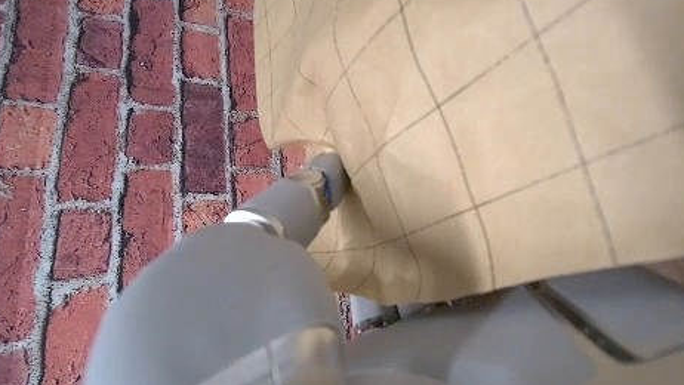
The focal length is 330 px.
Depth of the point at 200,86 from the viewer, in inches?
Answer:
22
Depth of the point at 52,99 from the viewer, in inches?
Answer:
20
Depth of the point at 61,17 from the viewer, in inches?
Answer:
22
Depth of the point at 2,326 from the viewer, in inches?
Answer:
15
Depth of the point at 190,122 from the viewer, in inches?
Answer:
21
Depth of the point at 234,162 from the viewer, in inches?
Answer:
21
